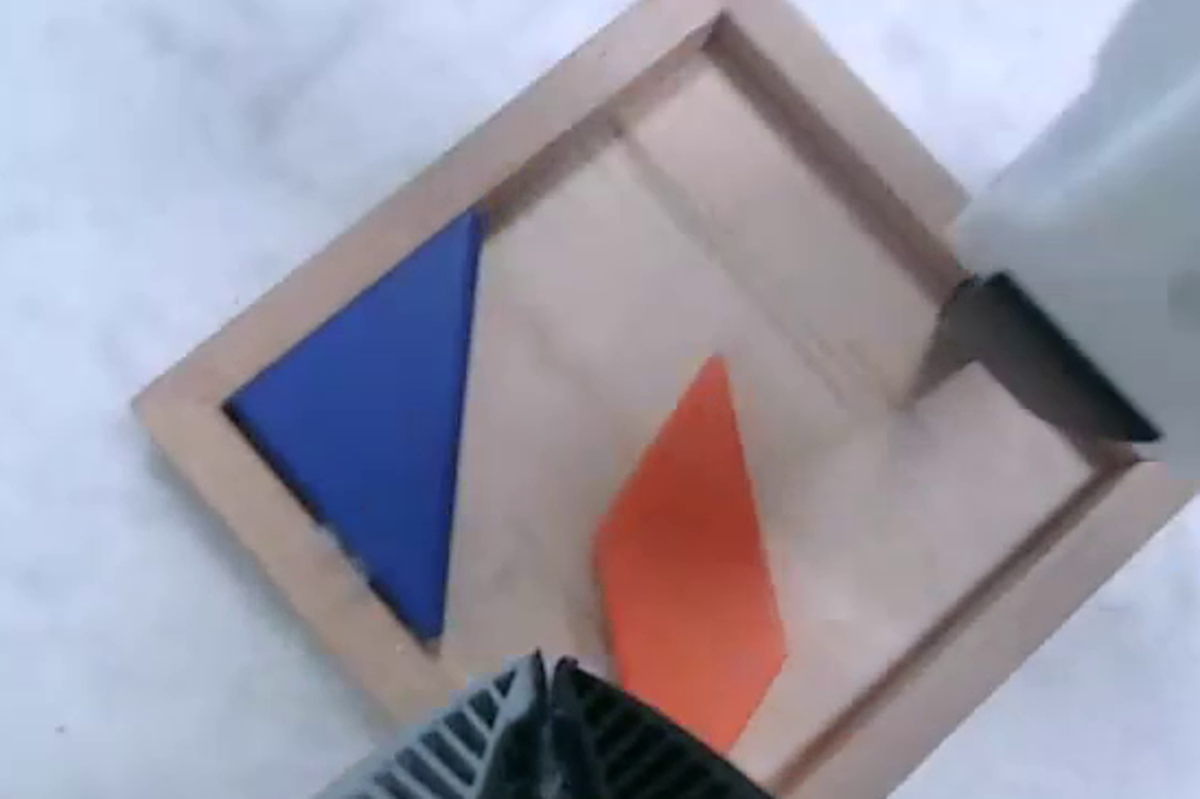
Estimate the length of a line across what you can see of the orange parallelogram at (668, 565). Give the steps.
True size: about 2.8 cm
Edge pixels: (597, 581), (766, 545)
Apparent size = sqrt((766 - 597)^2 + (581 - 545)^2) = 173 px
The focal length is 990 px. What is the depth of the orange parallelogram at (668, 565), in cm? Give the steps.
Distance = focal length * true size / apparent size = 990 * 2.8 / 173 = 16.0 cm
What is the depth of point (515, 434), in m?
0.160
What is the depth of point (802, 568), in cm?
15.7
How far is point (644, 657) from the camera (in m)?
0.154
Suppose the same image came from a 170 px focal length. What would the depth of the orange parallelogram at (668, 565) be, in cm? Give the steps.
Distance = focal length * true size / apparent size = 170 * 2.8 / 173 = 2.8 cm
